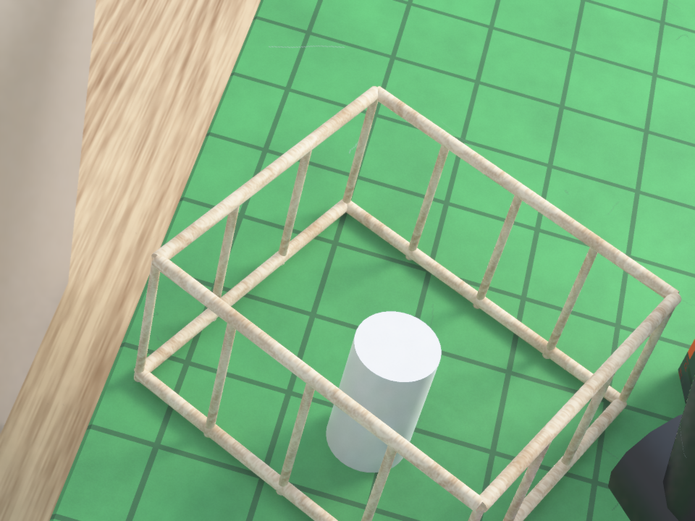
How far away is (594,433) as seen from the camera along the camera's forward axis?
2.884 feet

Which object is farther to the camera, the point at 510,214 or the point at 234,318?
the point at 510,214

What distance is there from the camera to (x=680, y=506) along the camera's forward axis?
2.166 feet

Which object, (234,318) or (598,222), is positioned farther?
(598,222)

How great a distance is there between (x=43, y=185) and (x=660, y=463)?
3.354ft

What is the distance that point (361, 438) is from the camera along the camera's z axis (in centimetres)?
82.8

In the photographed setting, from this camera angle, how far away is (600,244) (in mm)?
845

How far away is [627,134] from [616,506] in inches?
10.73

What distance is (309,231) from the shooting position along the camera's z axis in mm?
933

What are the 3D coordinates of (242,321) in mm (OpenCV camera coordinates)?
(-47, 27, 772)

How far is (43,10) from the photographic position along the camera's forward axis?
139.3 cm

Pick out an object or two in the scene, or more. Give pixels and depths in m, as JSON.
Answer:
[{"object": "cylinder", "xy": [384, 386], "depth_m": 0.795}]

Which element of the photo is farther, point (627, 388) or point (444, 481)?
point (627, 388)

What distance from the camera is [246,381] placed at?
87.0 cm

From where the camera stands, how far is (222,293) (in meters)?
0.90

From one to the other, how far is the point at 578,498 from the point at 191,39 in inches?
56.19

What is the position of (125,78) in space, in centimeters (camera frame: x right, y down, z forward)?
(-27.4, -22.5, 212.6)

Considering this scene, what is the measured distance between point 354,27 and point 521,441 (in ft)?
1.02
